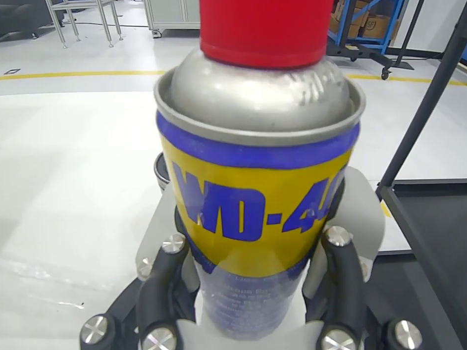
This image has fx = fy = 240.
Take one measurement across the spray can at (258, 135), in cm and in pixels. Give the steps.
True span ≈ 5.5 cm
Edge pixels: (160, 135), (357, 135)
Span in pixels = 357 − 160 = 197 px
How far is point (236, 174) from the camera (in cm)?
6.1
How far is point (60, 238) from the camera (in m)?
0.203
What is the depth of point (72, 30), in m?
3.061
